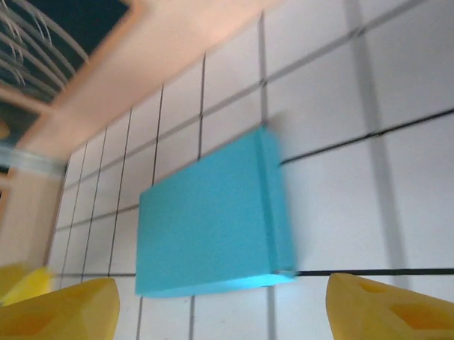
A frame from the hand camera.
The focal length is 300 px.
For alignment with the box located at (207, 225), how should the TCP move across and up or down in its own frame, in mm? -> 9 left and 93 down
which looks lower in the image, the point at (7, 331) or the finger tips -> the point at (7, 331)
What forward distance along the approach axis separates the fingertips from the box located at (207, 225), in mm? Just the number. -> 171
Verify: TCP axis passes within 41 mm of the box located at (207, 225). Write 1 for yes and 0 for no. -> 0
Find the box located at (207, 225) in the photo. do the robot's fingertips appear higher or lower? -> lower
